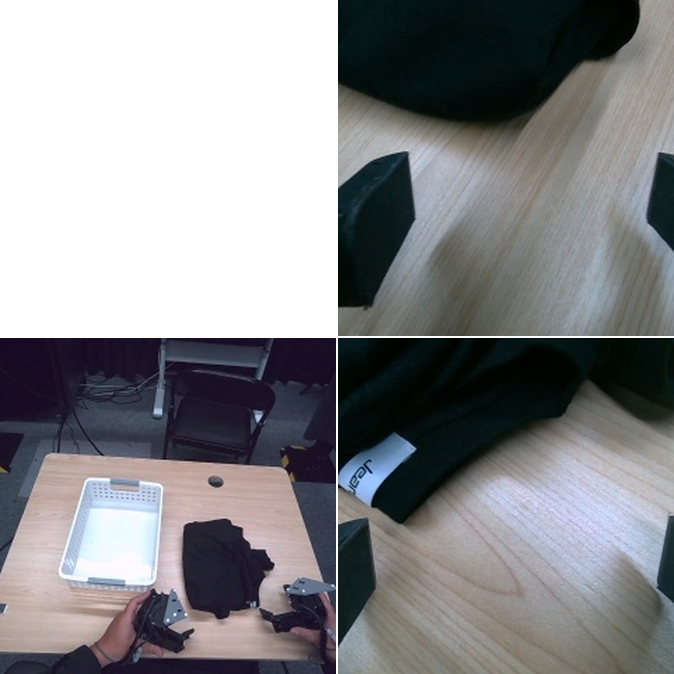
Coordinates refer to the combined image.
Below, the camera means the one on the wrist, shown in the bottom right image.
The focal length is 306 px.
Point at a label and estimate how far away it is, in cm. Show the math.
Position in the image: (375, 467)
Endpoints: (351, 493), (399, 434)
Apparent size = sqrt((399 - 351)^2 + (493 - 434)^2) = 76 px
Physical size: about 2.5 cm
Depth = focal length * physical size / apparent size = 306 * 2.5 / 76 = 10.1 cm
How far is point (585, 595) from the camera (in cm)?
9.8
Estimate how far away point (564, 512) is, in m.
0.110
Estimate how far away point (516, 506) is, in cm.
11.1
